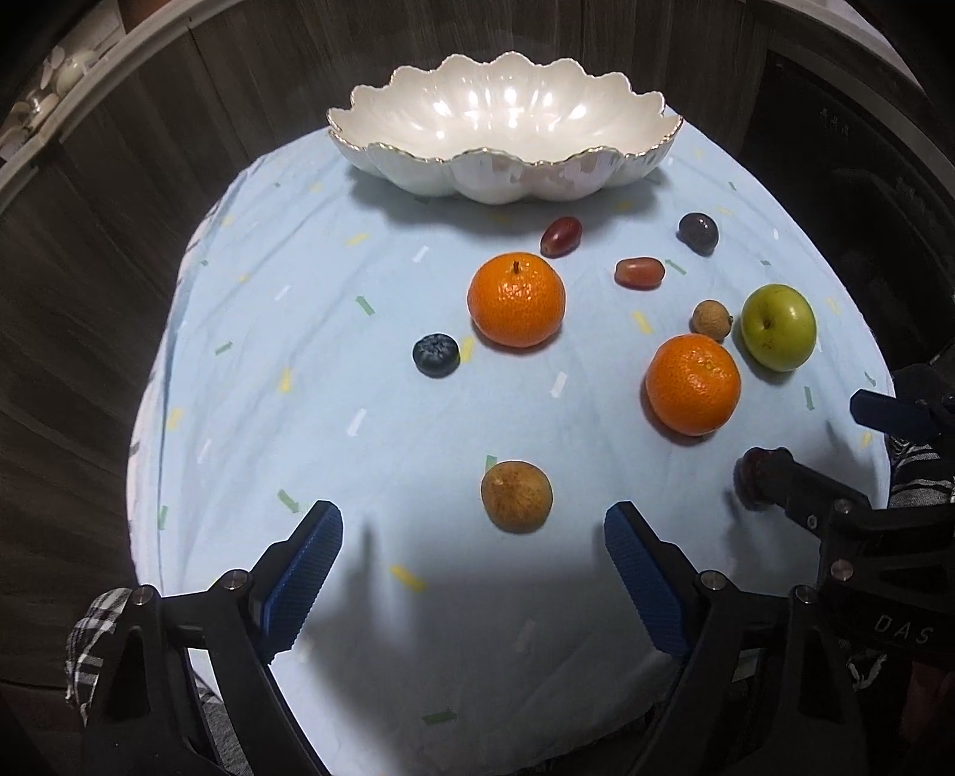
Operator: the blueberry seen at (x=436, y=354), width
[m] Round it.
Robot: 0.02 meters
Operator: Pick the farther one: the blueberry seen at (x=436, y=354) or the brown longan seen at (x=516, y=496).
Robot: the blueberry
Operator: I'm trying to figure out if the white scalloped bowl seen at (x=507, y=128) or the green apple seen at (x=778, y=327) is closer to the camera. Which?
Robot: the green apple
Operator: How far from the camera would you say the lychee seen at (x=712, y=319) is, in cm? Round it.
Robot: 16 centimeters
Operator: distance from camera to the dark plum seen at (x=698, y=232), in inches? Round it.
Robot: 8 inches
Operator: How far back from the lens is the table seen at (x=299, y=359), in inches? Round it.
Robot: 7 inches
